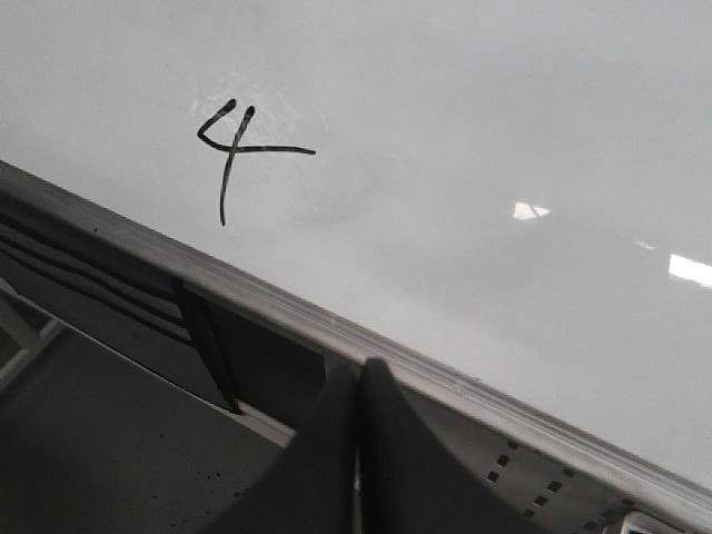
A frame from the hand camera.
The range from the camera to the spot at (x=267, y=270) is 12.0 inches.
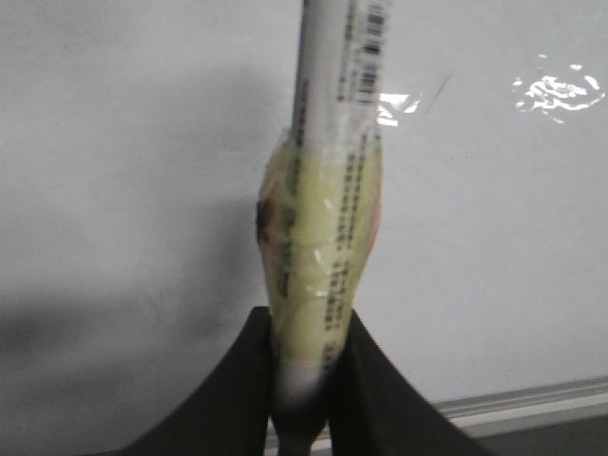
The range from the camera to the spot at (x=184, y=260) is 6.5 inches.
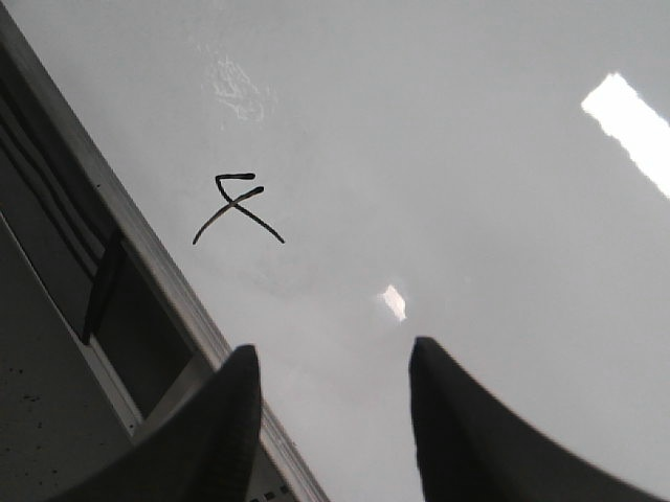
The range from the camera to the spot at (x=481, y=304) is 13.4 inches.
